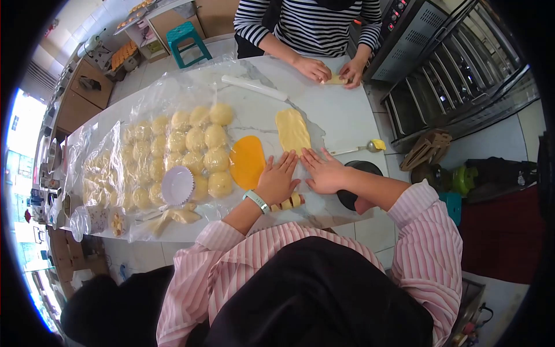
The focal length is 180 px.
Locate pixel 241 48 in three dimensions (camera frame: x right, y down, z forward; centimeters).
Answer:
(-30.0, -106.0, 117.7)

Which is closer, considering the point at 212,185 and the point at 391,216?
the point at 391,216

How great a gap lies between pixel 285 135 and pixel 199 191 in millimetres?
281

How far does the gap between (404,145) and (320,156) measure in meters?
1.156

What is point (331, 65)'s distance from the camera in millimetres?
526

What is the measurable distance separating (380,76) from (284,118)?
132.1 cm

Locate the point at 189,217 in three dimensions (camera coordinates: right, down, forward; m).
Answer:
(-0.254, 0.117, 0.460)

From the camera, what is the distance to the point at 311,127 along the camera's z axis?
492 millimetres

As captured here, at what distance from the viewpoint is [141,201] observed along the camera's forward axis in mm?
424

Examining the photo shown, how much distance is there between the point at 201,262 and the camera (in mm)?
251

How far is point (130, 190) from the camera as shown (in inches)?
16.91

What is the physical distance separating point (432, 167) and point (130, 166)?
6.233ft

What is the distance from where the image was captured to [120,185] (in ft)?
1.381

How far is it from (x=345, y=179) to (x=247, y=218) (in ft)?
0.707

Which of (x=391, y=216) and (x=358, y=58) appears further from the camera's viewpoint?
(x=358, y=58)

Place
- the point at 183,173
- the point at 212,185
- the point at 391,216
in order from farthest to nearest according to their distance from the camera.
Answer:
the point at 212,185 → the point at 183,173 → the point at 391,216

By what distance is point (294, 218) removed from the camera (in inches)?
18.16

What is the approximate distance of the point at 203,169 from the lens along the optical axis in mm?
441

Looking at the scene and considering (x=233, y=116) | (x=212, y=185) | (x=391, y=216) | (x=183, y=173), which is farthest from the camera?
(x=233, y=116)

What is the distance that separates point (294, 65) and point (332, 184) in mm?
382

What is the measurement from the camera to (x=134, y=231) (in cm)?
39.3

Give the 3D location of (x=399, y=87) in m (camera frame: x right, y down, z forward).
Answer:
(0.970, -0.709, 1.044)

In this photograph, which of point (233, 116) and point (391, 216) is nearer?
point (391, 216)
